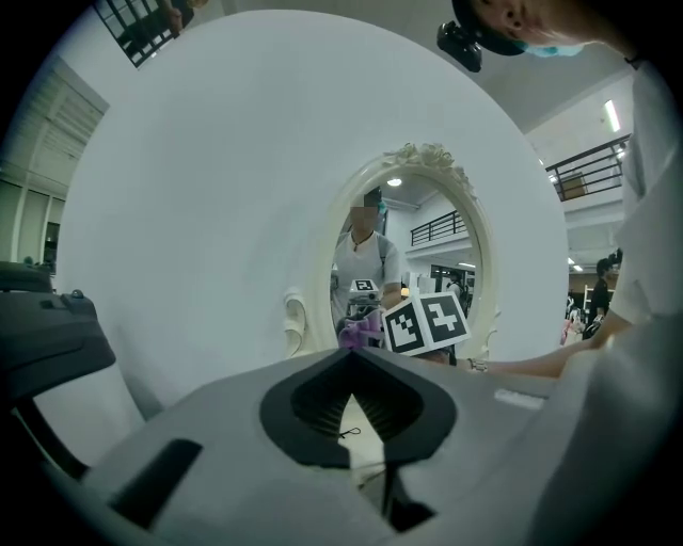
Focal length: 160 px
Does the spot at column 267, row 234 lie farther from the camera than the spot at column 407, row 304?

yes

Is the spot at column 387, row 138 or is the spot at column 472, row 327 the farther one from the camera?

the spot at column 472, row 327

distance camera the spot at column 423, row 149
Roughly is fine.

~33 centimetres

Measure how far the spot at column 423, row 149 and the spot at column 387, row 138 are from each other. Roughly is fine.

~10 centimetres

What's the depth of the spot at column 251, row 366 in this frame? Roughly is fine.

~29 centimetres

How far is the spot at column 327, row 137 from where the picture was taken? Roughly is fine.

~32 centimetres

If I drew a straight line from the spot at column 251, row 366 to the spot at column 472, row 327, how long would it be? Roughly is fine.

~60 centimetres

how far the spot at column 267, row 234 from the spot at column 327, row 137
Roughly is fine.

~27 centimetres

